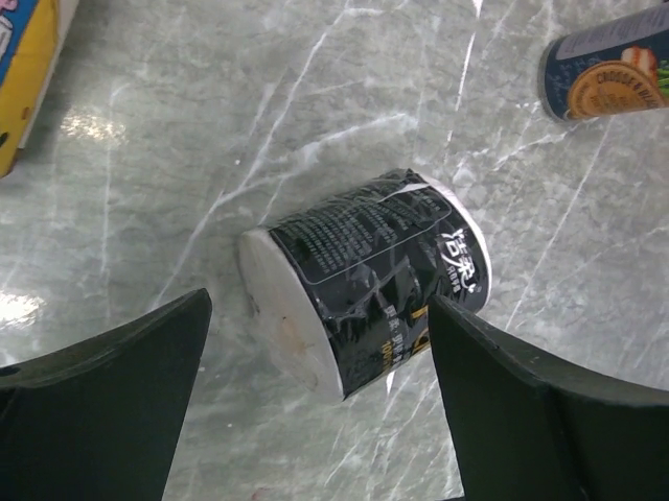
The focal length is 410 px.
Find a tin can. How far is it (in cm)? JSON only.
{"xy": [607, 68], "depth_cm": 30.6}
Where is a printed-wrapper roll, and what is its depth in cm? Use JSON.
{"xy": [342, 277], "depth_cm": 17.8}
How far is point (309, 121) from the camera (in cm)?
25.7
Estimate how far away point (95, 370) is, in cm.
7.9
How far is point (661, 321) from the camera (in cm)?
54.7
